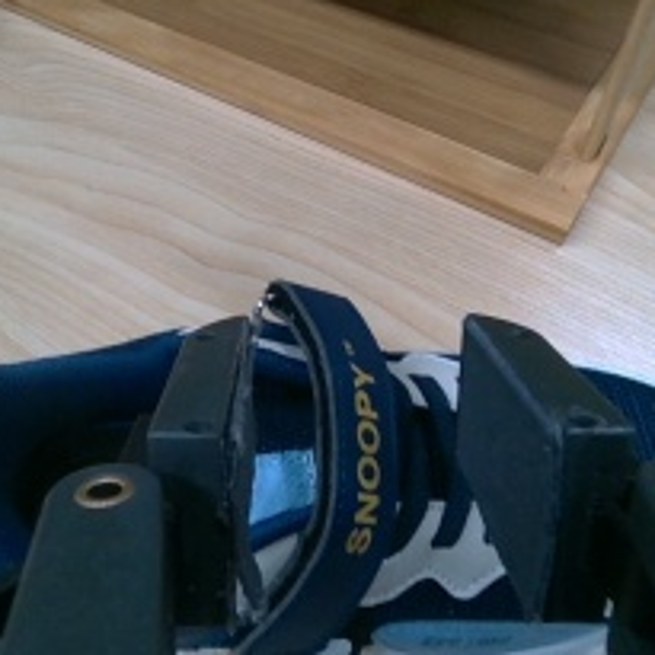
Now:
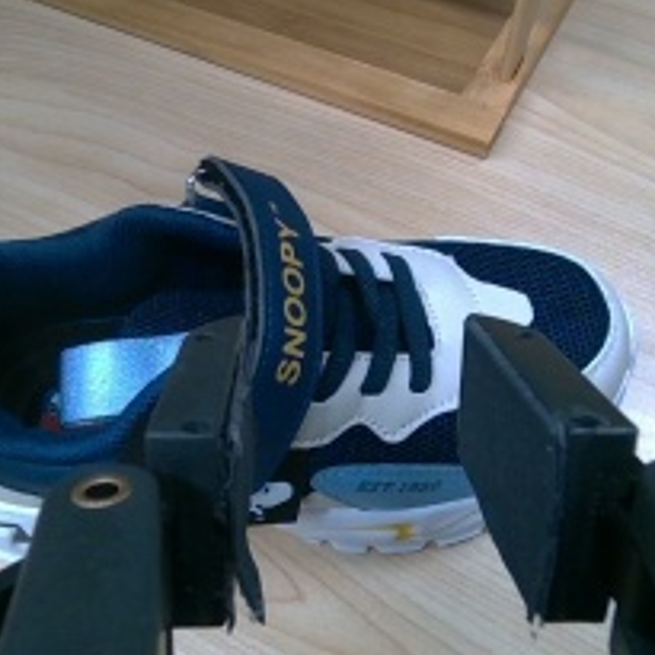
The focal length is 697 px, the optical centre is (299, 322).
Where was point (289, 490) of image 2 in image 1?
[348, 646]
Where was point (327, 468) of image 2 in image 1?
[391, 623]
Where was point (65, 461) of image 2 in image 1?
hidden
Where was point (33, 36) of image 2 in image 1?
[92, 85]
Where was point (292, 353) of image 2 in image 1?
[364, 519]
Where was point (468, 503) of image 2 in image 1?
[536, 650]
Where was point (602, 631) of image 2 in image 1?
out of view
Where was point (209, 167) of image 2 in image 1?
[278, 293]
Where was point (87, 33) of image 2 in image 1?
[147, 84]
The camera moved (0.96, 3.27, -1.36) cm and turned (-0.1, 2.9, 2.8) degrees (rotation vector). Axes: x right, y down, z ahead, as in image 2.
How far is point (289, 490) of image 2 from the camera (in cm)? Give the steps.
In image 1: (348, 646)
Lens distortion: small
Corrected for the turn = (348, 646) rotated by (0.1, -2.9, -2.8) degrees = (328, 642)
Parallax in y = 642 - 490 = 152 px
Pixels from centre = 642 - 322 = 320 px
Depth = (focal length * move down - pixels from centre * move ahead) / parallax = (697 * 3.27 - 320 * (-1.36)) / 152 = (2279.19 - (-435.2)) / 152 = 2714.39 / 152 = 17.9 cm
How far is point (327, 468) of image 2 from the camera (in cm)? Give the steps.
In image 1: (391, 623)
Lens distortion: small
Corrected for the turn = (391, 623) rotated by (0.1, -2.9, -2.8) degrees = (370, 616)
Parallax in y = 616 - 468 = 148 px
Pixels from centre = 616 - 322 = 294 px
Depth = (focal length * move down - pixels from centre * move ahead) / parallax = (697 * 3.27 - 294 * (-1.36)) / 148 = (2279.19 - (-399.84)) / 148 = 2679.03 / 148 = 18.1 cm
